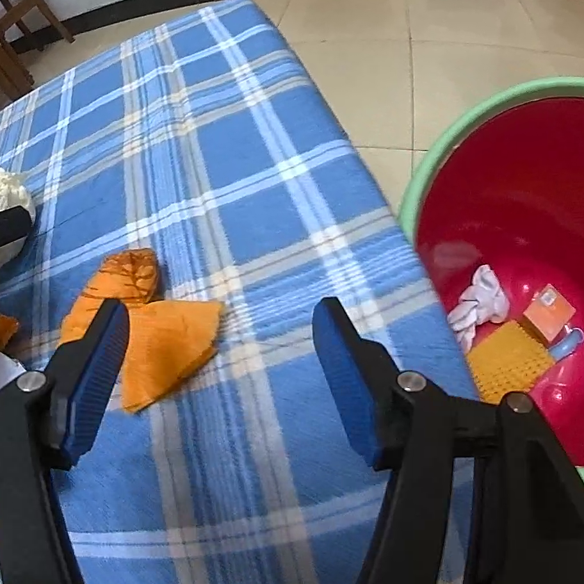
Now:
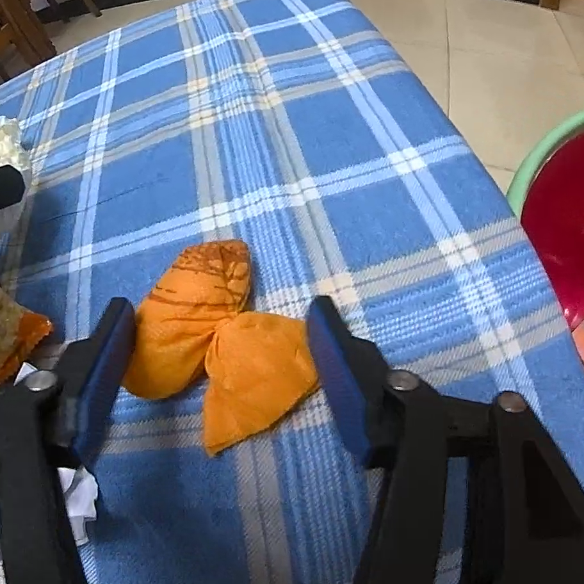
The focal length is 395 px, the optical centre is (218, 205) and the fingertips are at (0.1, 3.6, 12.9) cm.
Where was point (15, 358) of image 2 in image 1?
out of view
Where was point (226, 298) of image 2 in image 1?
[134, 293]
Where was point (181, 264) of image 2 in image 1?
[102, 269]
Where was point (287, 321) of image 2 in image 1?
[183, 307]
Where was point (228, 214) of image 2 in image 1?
[147, 227]
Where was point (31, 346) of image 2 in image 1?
[5, 342]
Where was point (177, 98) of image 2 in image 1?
[115, 132]
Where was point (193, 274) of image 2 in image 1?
[109, 275]
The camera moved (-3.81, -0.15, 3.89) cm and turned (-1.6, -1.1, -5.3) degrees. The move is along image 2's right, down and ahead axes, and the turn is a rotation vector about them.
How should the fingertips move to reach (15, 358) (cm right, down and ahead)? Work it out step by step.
In image 1: out of view, so can't triangulate
Depth by eye ~ 14.2 cm
Right of the camera ~ -8.6 cm
Down from the camera ~ 6.5 cm
Offset = (right, down, depth) - fingertips = (-8.6, 6.5, 14.2) - (0.1, 3.6, 12.9) = (-8.7, 2.9, 1.3) cm
Would closing now pinch that exact spot? no
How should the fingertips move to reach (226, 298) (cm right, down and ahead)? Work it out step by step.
In image 1: (134, 293)
Lens distortion: small
Without the rotation = (134, 293) rotated by (1.6, 1.1, 5.3) degrees = (135, 273)
Parallax in x = 135 - 226 = -91 px
Pixels from centre = 135 - 218 = -83 px
Depth = (focal length * move right - pixels from centre * move ahead) / parallax = (395 * (-3.81) - (-83) * 3.89) / (-91) = (-1504.95 - (-322.87)) / (-91) = -1182.08 / (-91) = 13.0 cm
Right of the camera = (x - centre x) * depth / focal length = (226 - 218) * 13.0 / 395 = 0.3 cm
Down from the camera = (y - centre y) * depth / focal length = (298 - 205) * 13.0 / 395 = 3.1 cm
Offset = (right, down, depth) - fingertips = (0.3, 3.1, 13.0) - (0.1, 3.6, 12.9) = (0.2, -0.5, 0.1) cm
Would closing now pinch that exact spot? yes
